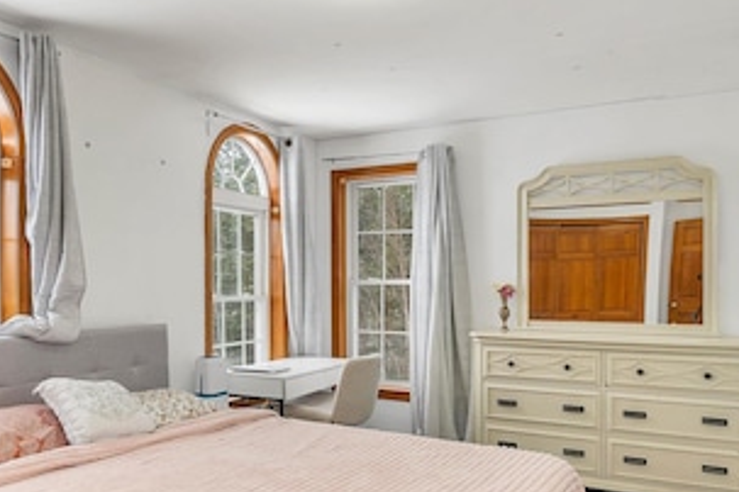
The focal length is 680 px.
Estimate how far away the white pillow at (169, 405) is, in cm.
333.2
